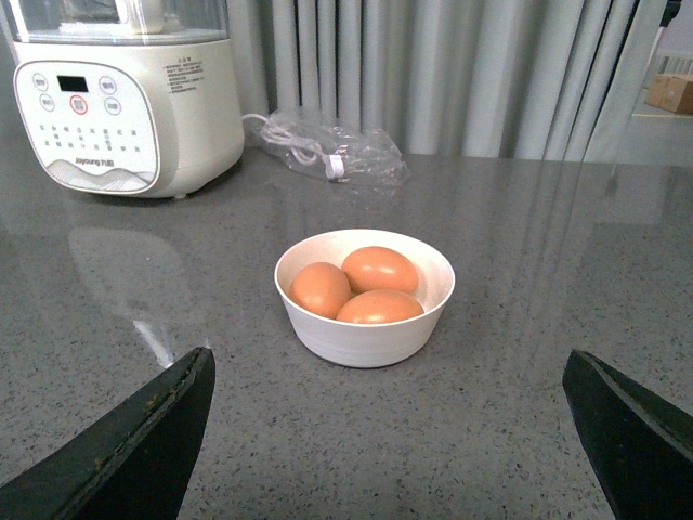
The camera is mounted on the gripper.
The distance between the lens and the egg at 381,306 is 25.7 cm.
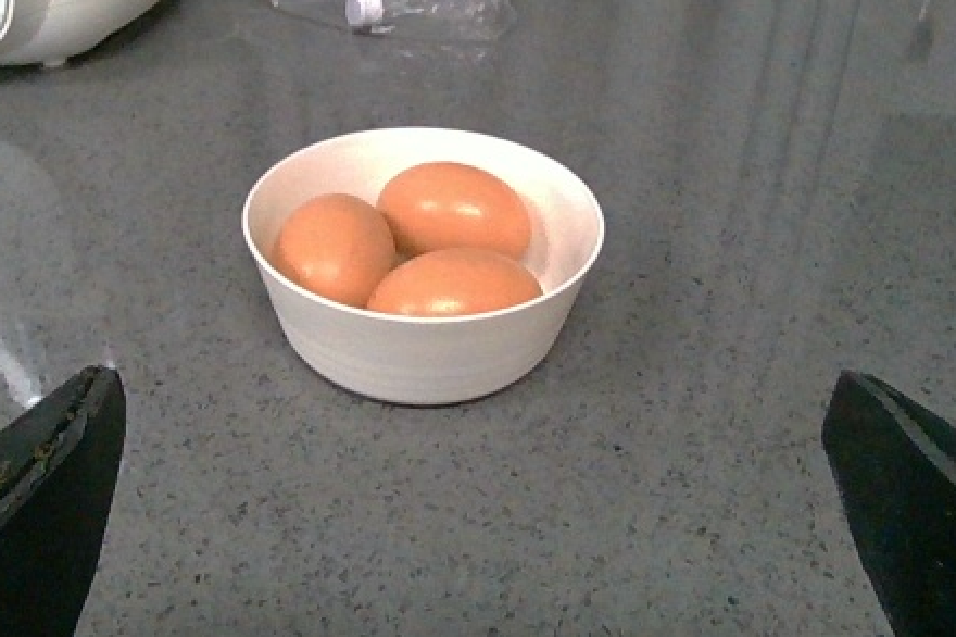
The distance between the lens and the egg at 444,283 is 25.8 cm.
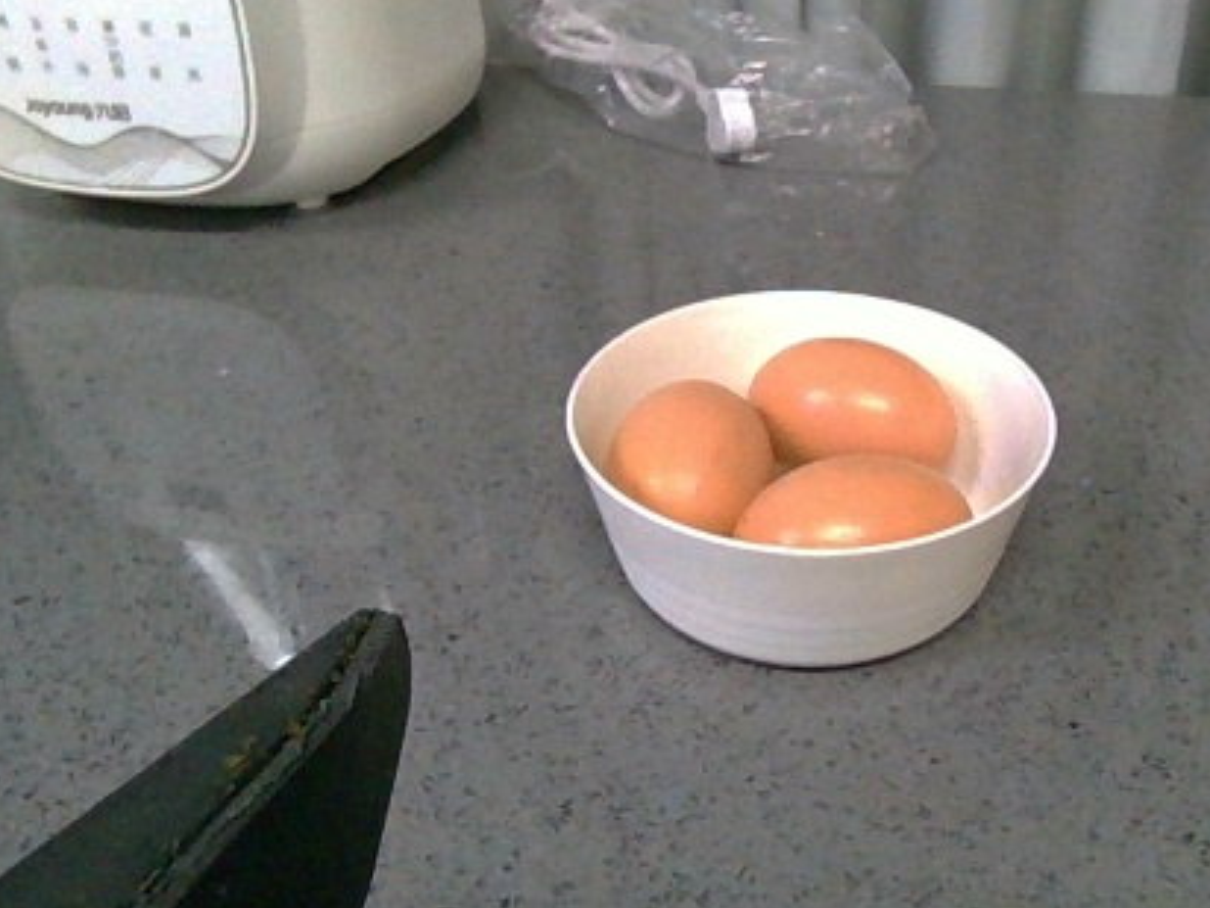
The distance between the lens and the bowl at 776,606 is 25.1 cm.
